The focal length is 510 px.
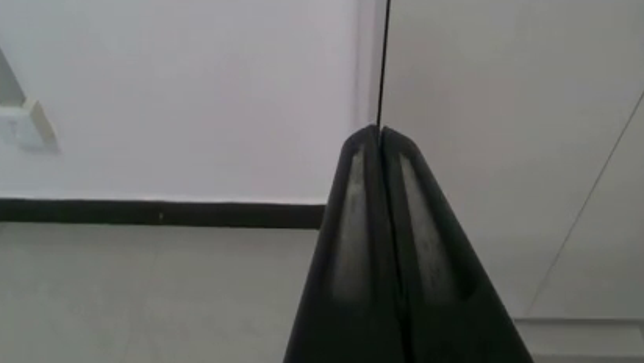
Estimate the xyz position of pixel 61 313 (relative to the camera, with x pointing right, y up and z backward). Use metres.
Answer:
(-0.404, -0.204, -0.806)

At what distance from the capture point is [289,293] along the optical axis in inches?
32.53

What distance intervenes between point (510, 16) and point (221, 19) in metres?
0.39

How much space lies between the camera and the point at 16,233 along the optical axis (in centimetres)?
89.5

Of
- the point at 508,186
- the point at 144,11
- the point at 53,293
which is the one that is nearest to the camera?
the point at 508,186

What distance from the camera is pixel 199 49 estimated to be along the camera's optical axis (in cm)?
66.5

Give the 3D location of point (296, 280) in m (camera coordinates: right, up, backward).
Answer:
(-0.043, -0.159, -0.830)

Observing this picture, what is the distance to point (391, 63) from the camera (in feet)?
1.26

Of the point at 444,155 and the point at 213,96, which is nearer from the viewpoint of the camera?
the point at 444,155

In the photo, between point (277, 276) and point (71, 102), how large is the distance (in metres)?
0.41

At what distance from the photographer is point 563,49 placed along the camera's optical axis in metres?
0.38

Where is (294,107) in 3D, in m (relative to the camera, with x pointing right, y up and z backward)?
(-0.040, 0.106, -0.726)

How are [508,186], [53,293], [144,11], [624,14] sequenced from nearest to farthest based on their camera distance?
1. [624,14]
2. [508,186]
3. [144,11]
4. [53,293]

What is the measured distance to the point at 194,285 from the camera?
2.744 feet

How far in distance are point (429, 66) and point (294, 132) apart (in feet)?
1.29

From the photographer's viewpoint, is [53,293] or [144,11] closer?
[144,11]

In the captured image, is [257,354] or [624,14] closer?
[624,14]

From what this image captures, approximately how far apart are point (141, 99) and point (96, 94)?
0.06m

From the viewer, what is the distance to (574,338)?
77.5 centimetres

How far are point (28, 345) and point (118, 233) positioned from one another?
0.21 meters

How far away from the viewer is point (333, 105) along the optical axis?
2.376 feet

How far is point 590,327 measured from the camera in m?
0.78

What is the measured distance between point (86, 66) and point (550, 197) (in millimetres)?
600
